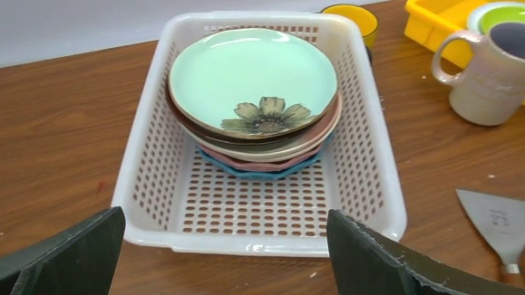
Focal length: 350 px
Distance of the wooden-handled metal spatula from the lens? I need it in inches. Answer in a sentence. Looking through the camera, the wooden-handled metal spatula is about 16 inches away.
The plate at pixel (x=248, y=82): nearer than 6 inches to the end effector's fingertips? No.
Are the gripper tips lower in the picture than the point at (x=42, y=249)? No.
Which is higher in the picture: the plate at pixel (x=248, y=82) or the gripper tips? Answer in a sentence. In the picture, the plate at pixel (x=248, y=82) appears higher than the gripper tips.
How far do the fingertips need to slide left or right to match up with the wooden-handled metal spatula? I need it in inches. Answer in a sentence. For the fingers to line up with the wooden-handled metal spatula, the hand should shift 12 inches to the right.
